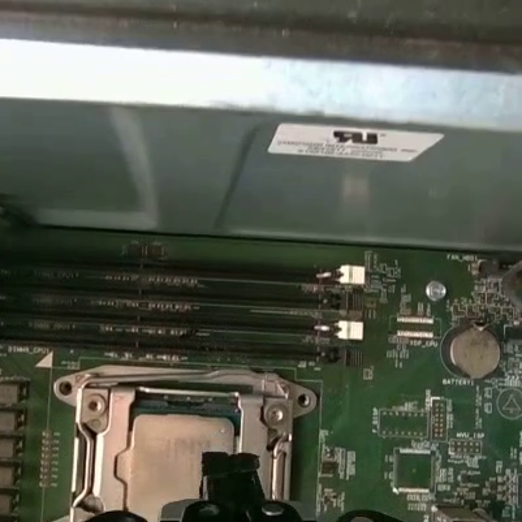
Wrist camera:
narrower than 9 mm, the round coin battery?
no
depth of the cpu cover
197 mm
What's the range from the camera to the round coin battery?
202 mm
